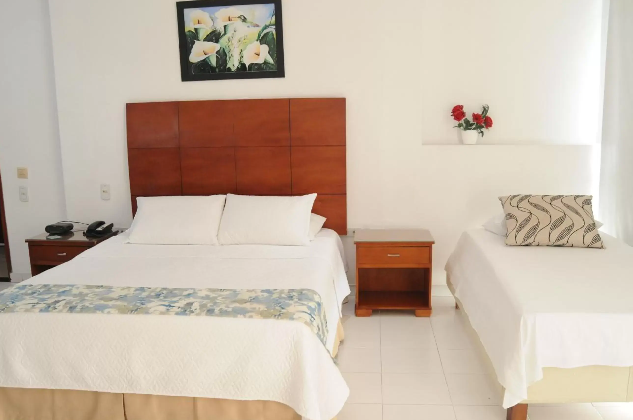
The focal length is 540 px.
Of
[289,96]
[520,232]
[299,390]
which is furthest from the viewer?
[289,96]

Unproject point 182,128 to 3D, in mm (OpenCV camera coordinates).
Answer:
(-988, -599, 4019)

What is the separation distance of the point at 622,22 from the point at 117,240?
12.2ft

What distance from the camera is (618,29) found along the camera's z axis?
3671 millimetres

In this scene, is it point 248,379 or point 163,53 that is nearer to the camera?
point 248,379

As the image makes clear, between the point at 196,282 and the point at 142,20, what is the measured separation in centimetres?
219

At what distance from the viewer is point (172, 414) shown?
94.8 inches

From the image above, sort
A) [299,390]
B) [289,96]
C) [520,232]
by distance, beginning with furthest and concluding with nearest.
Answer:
[289,96], [520,232], [299,390]

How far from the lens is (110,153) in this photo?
418 centimetres

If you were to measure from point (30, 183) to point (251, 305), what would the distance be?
9.45 ft

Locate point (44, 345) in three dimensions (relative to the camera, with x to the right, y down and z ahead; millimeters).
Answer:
(-1201, 597, 2400)

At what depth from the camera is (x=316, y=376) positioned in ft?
7.45

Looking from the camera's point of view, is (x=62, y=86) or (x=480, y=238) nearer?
(x=480, y=238)

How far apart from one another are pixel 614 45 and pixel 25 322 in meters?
3.95

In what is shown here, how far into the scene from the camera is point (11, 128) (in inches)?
172

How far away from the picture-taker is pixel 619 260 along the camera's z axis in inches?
116

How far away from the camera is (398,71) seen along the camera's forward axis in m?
3.83

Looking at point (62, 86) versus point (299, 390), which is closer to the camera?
point (299, 390)

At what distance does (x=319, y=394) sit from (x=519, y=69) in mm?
2917

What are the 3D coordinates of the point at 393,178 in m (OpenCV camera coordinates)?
(0.56, -0.23, 3.96)

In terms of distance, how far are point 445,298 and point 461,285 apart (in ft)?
2.25

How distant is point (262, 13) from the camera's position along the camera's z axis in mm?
3846

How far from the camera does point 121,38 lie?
4.03 m
